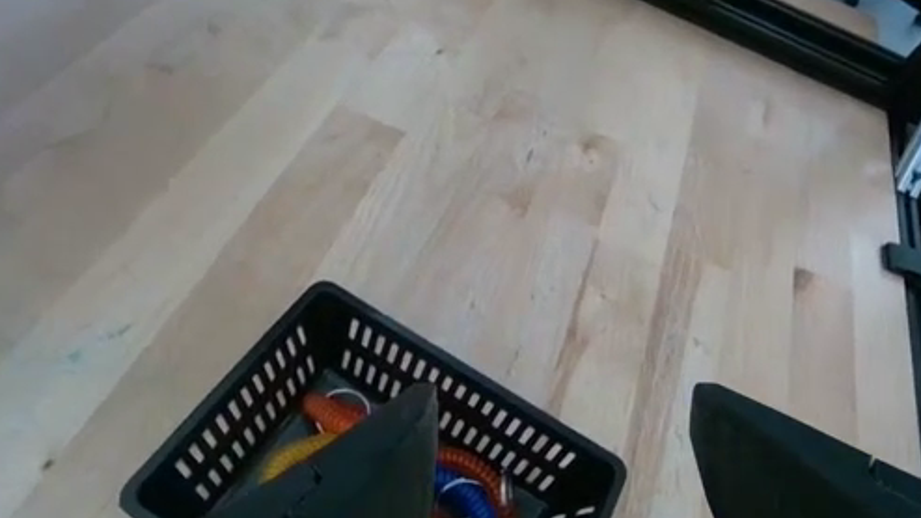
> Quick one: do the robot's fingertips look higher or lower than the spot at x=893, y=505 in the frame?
Higher
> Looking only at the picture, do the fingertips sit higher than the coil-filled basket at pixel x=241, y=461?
Yes
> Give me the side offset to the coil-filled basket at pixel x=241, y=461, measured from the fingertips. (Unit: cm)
Left by 12.4 cm
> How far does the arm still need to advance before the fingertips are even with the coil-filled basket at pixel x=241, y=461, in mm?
121 mm
